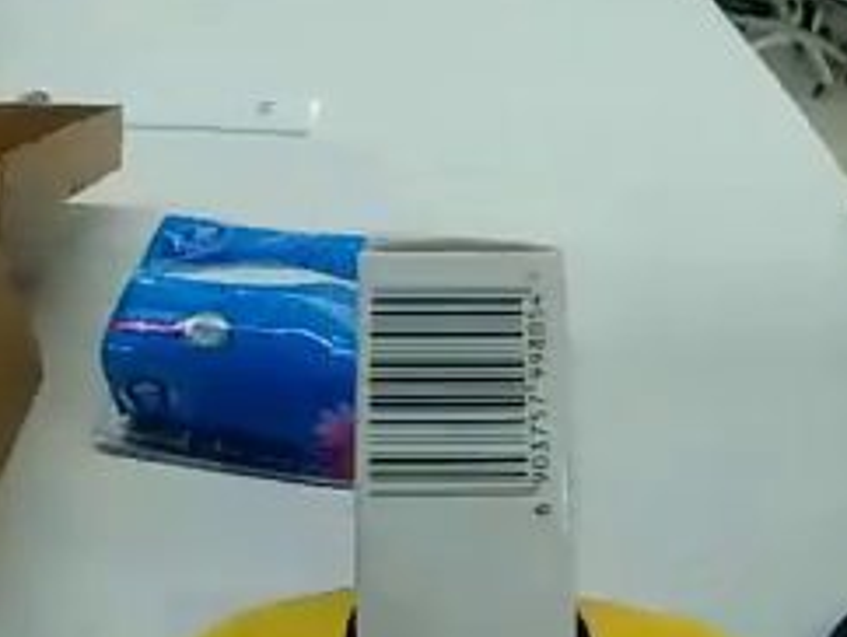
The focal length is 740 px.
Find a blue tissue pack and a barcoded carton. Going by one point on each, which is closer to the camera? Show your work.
Blue tissue pack: pixel (229, 344), depth ≈ 28.9 cm
Barcoded carton: pixel (463, 341), depth ≈ 9.9 cm
Compare the depths: 9.9 < 28.9
Closer: barcoded carton
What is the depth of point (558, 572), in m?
0.090
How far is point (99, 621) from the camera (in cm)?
24.4
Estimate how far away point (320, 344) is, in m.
0.292
